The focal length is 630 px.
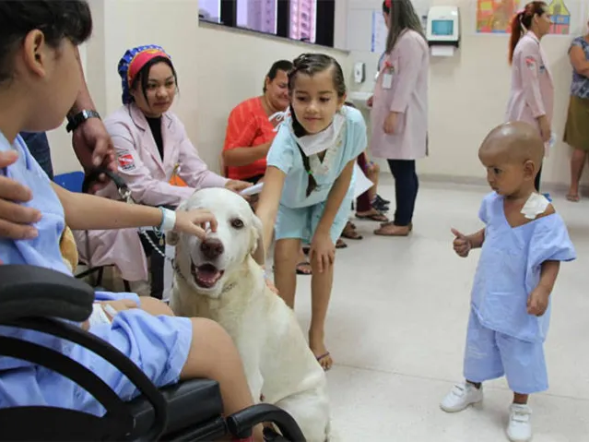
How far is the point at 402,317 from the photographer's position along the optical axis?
287 centimetres

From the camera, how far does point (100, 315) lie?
3.79 ft

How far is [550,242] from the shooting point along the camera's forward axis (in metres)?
1.78

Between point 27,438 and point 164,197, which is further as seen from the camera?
point 164,197

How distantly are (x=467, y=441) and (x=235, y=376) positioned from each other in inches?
41.3

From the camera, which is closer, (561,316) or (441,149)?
(561,316)

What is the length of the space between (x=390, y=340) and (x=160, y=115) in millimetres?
1354

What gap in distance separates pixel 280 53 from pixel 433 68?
2.40 metres

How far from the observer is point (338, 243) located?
4.18 metres

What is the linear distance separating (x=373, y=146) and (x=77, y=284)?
3.92 m

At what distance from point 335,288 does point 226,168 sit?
1.02 metres

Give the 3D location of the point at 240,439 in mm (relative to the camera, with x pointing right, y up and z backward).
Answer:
(-96, -384, -1101)

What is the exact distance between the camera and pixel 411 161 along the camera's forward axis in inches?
178

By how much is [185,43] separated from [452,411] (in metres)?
2.30

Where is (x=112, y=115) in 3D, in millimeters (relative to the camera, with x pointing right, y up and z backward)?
(-724, 419, -2507)

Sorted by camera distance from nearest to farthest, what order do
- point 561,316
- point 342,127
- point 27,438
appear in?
point 27,438, point 342,127, point 561,316

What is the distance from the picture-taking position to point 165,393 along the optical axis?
1.04 metres

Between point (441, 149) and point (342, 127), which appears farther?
point (441, 149)

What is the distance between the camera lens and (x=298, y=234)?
7.84 feet

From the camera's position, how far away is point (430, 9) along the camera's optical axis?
20.8 feet

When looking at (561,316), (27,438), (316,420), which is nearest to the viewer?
(27,438)

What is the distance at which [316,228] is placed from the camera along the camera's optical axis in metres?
2.33

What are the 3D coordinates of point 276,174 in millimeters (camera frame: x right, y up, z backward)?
(-59, 155, -2105)
